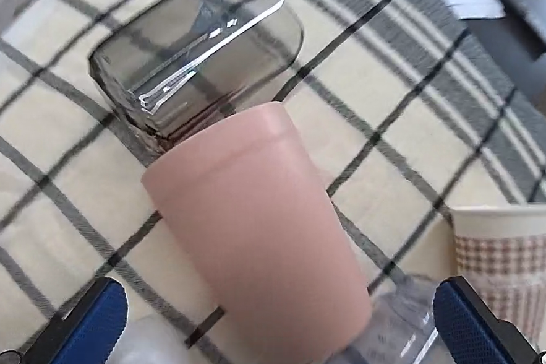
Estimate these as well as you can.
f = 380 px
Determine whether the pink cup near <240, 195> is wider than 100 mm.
no

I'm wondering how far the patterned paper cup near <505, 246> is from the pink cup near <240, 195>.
137 mm

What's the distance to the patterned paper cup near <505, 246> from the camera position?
170 mm

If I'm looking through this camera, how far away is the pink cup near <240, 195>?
143 mm

